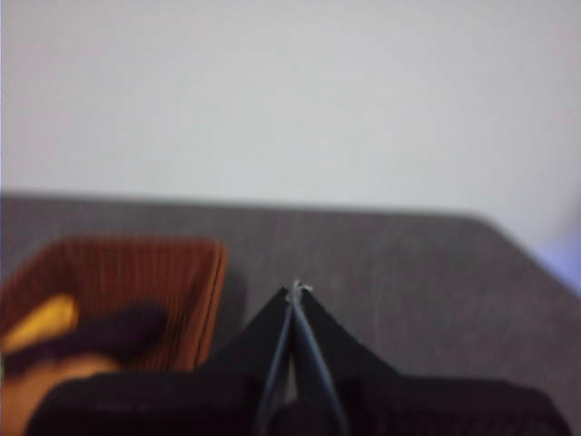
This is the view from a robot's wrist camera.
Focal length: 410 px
For this image, determine the depth of point x=449, y=76. Answer in a sentence. The depth of point x=449, y=76 is 688 millimeters.
How far apart, point to point, are point x=67, y=99 and point x=94, y=110? Answer in a sentence. The distance of point x=67, y=99 from point x=94, y=110 is about 44 millimeters.
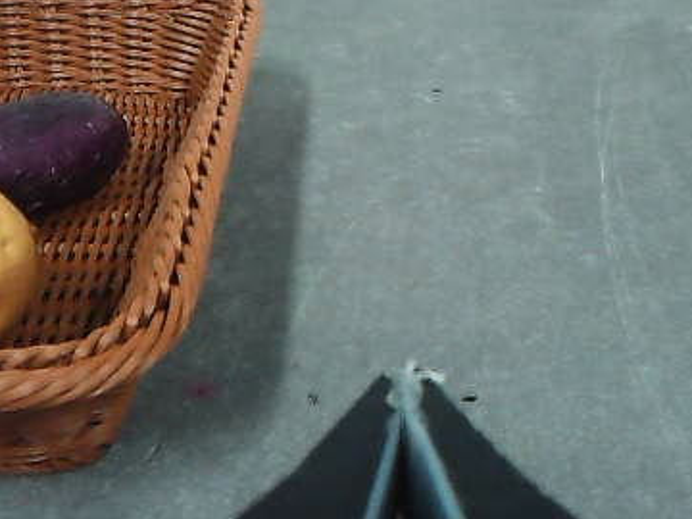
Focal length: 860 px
For this image, determine the depth of point x=168, y=485. Answer in a sentence. The depth of point x=168, y=485 is 266 millimeters.
How far apart, point to point, are point x=402, y=321 and point x=408, y=29? Answer in a sentence. The distance of point x=402, y=321 from point x=408, y=29 is about 291 millimeters.
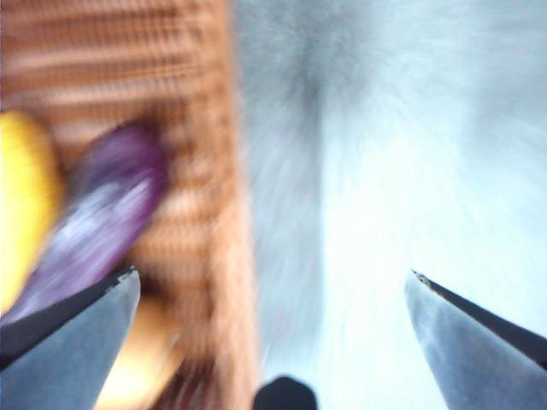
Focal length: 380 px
For this image, determine the depth of point x=202, y=302. Answer in a sentence. The depth of point x=202, y=302 is 236 millimeters.
How far apart, point to point, are point x=59, y=149 and point x=514, y=98? Answer in a sentence. The distance of point x=59, y=149 from point x=514, y=98 is about 233 millimeters.
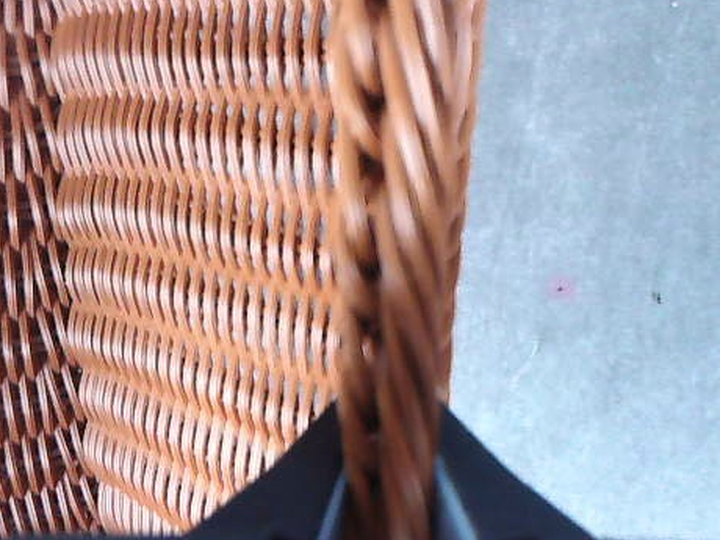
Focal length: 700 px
For this image, determine the depth of point x=609, y=296. Answer in a sentence. The depth of point x=609, y=296 is 281 millimeters.
How far apart, point to point, are point x=625, y=100 and point x=371, y=35? Answer in a sentence. The distance of point x=625, y=100 from point x=371, y=35 is about 216 millimeters.
